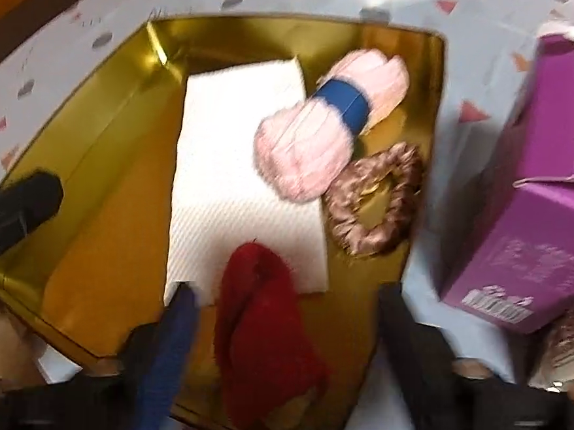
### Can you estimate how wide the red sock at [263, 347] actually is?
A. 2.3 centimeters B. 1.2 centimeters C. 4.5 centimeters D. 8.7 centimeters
C. 4.5 centimeters

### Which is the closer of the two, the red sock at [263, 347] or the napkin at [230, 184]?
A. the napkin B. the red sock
B. the red sock

